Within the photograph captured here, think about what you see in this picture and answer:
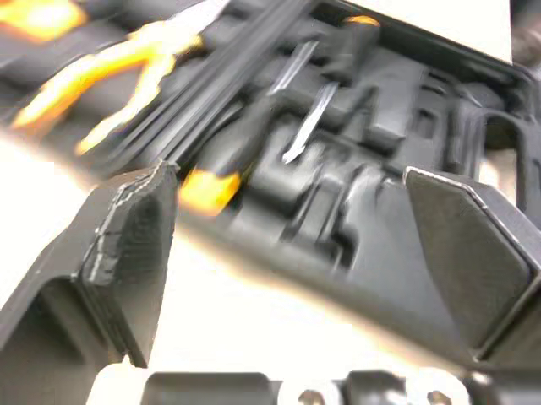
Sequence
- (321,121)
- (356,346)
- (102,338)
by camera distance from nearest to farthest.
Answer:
(102,338) < (356,346) < (321,121)

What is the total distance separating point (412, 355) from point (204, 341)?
0.088m

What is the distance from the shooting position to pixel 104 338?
6.2 centimetres

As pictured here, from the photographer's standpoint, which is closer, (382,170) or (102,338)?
(102,338)

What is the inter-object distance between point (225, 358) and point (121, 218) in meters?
0.094

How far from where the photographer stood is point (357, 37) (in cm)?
24.1

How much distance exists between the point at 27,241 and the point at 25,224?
0.40 inches

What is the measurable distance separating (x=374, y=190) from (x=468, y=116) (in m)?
0.112

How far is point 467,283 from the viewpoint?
7.1 centimetres

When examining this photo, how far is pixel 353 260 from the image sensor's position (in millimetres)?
154

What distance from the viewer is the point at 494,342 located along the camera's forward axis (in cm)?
6.5

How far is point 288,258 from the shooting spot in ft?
0.500

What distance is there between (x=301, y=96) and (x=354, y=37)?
77 mm

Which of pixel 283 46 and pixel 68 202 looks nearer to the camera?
pixel 68 202

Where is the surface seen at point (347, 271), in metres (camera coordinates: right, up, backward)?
(0.035, -0.031, -0.151)

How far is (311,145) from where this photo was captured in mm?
189

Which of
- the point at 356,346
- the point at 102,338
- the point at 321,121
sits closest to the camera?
the point at 102,338

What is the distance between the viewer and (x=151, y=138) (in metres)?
0.160

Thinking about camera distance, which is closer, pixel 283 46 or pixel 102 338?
pixel 102 338

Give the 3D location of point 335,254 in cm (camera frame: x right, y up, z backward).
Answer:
(3.0, -2.5, -15.7)

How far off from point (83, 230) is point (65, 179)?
12.9 centimetres

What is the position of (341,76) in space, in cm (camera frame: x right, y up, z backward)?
(4.6, 8.4, -22.0)

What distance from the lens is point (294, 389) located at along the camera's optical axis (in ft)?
0.178
